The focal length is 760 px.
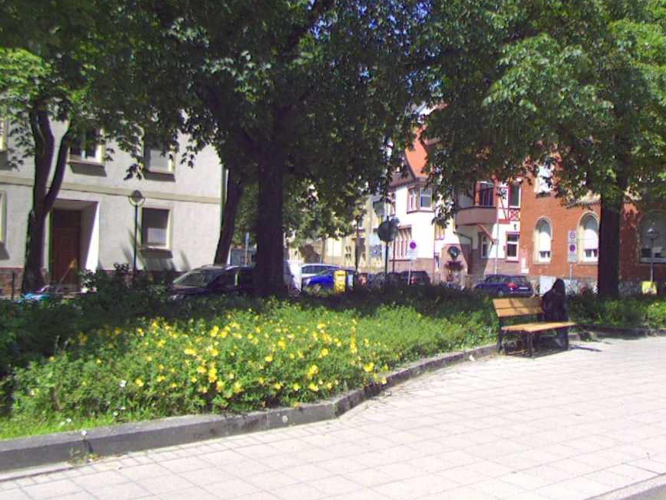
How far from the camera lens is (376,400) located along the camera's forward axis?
723 cm

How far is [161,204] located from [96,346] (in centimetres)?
2494

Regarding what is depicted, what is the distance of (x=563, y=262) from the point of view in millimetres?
43149

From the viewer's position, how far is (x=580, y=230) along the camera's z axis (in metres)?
37.8

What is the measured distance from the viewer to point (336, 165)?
1815 cm

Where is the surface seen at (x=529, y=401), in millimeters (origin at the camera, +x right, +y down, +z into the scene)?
(1996, 1478, 7610)

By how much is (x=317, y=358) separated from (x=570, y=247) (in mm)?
32766

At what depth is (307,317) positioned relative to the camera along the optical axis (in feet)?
29.6

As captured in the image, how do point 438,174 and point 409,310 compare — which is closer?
point 409,310

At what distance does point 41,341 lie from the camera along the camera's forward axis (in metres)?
8.12

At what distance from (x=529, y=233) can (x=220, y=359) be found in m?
42.5

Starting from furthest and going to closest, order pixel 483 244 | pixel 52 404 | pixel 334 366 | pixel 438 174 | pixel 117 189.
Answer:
pixel 483 244 > pixel 117 189 > pixel 438 174 > pixel 334 366 > pixel 52 404

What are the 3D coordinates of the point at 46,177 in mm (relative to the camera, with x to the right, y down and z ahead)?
(-10297, -2486, 27502)

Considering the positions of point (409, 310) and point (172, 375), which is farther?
point (409, 310)

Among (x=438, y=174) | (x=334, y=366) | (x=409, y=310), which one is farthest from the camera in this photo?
(x=438, y=174)

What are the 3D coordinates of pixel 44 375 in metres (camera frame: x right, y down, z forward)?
(-2.16, 0.91, 5.68)

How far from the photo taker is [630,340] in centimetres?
1417

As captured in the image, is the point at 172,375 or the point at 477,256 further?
the point at 477,256

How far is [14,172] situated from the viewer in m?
26.6

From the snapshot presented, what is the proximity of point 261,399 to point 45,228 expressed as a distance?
2325 cm

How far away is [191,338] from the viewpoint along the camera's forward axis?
7261mm

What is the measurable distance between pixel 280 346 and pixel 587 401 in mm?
3326

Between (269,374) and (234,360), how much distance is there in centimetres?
32
